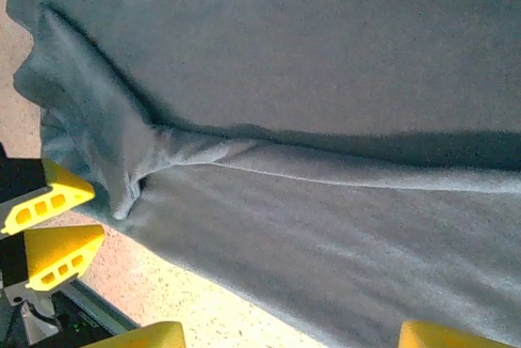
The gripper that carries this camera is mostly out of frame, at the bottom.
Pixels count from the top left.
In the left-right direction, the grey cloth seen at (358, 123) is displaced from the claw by 32 millimeters to the right.
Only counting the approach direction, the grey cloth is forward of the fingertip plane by 115 millimeters.
